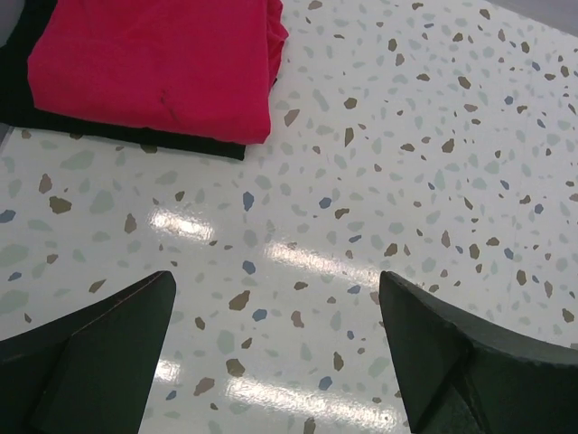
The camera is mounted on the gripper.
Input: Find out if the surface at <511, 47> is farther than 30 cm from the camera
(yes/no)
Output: yes
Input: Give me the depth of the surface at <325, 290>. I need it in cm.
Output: 38.9 cm
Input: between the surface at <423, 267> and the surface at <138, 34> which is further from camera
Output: the surface at <423, 267>
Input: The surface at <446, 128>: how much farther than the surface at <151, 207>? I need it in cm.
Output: 8.9 cm
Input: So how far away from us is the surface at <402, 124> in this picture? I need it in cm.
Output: 44.9 cm
